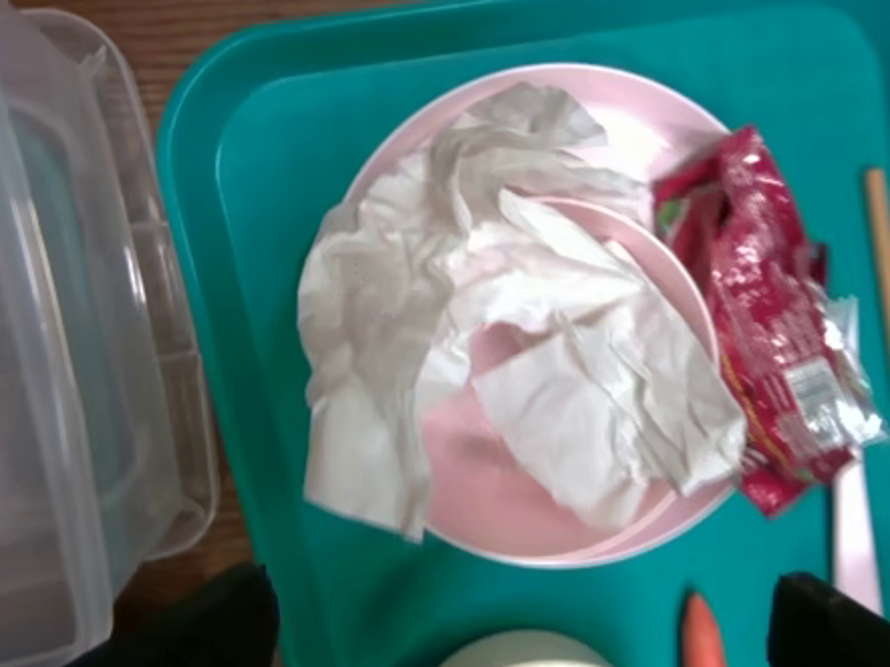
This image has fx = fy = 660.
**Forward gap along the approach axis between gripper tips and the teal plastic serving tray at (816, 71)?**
~226 mm

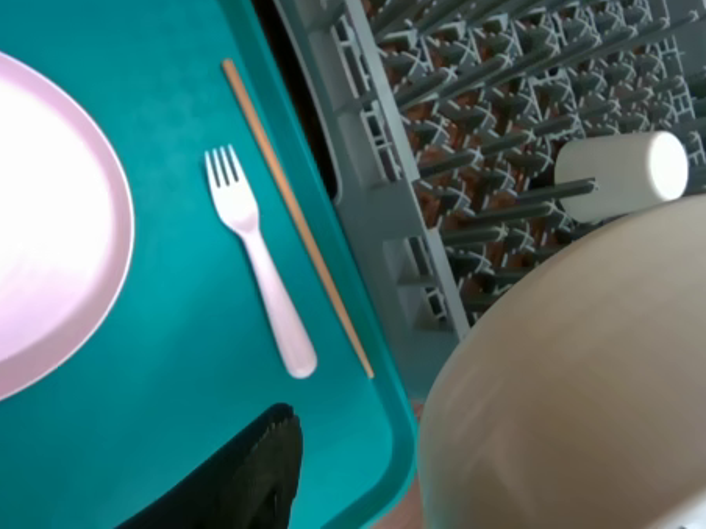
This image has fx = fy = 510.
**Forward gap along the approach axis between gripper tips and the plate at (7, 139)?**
~191 mm

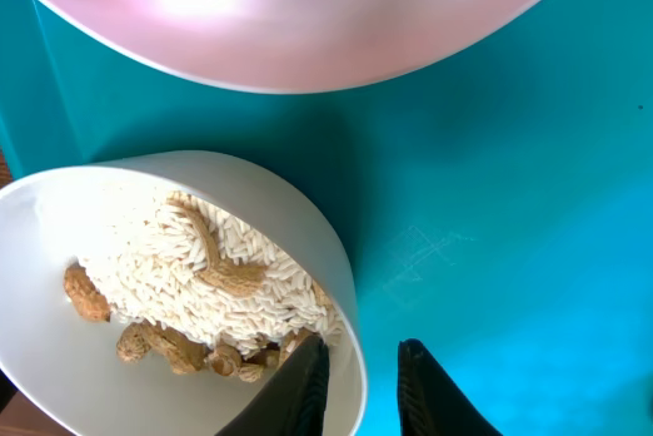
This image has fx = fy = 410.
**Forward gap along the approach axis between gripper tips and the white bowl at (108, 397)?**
~29 mm

